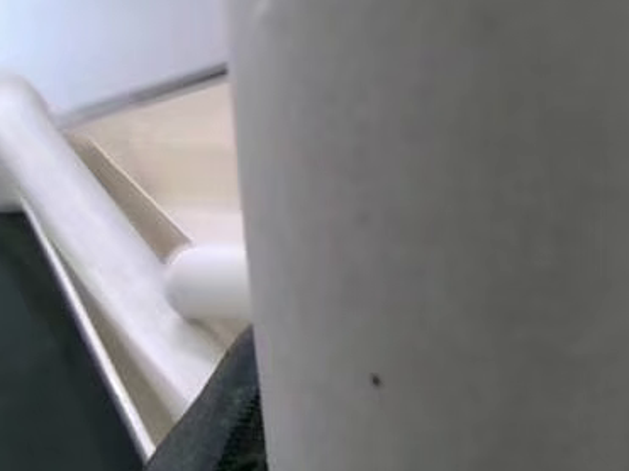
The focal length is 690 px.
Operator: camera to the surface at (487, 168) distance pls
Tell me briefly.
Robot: Somewhere near 53 mm.
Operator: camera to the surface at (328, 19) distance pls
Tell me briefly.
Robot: Somewhere near 55 mm.
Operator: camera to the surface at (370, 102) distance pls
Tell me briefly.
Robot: Somewhere near 55 mm.
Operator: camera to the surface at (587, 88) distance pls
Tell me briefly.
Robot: Somewhere near 50 mm.
